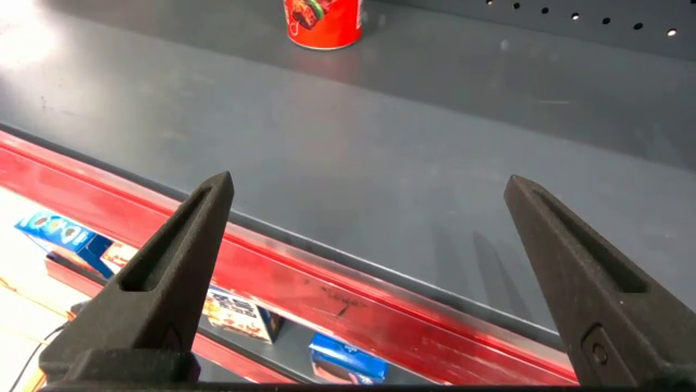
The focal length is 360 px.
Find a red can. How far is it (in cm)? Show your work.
Location: (324, 22)
Edges: (286, 25), (360, 25)
Size in the image = 360 − 286 = 74 px
Physical size ≈ 7.1 cm
Distance = focal length × physical size / size in the image = 360 × 7.1 / 74 = 34.5 cm
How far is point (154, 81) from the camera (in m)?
0.30
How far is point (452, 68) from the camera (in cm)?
32.8
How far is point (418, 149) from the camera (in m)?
0.26
